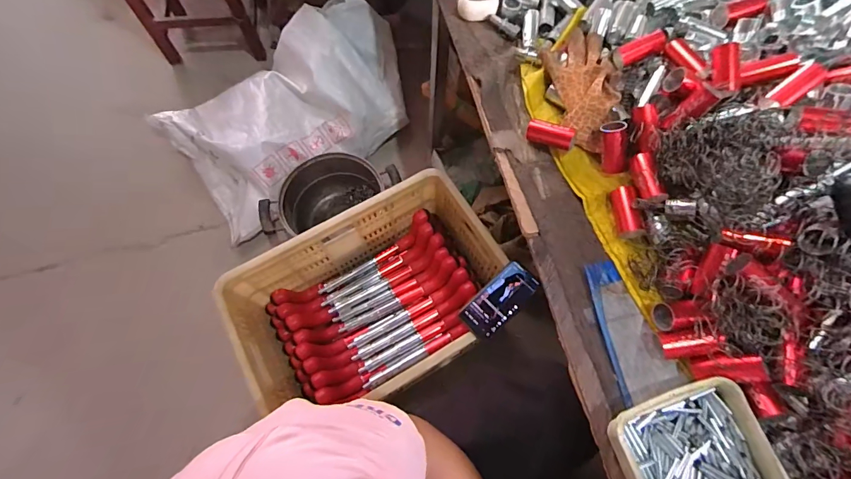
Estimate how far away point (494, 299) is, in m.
0.726
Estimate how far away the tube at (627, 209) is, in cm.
48.9
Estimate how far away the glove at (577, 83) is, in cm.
54.7
